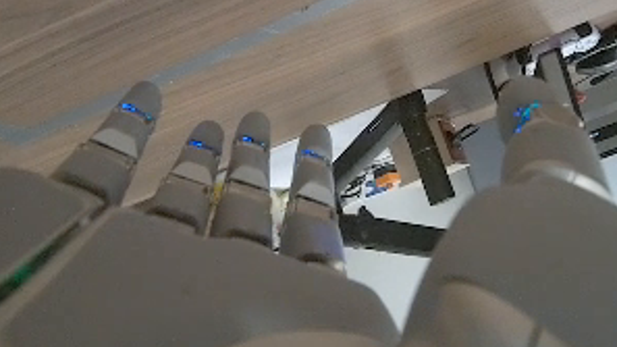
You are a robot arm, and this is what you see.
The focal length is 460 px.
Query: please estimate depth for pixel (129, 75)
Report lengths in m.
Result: 0.318 m.
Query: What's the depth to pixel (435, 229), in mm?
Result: 761 mm.
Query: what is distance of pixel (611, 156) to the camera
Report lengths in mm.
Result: 1681 mm.
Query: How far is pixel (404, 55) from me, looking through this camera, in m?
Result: 0.427 m.
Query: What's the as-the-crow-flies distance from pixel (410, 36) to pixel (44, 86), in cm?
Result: 27.9 cm.
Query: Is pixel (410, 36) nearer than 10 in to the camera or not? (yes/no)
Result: No.
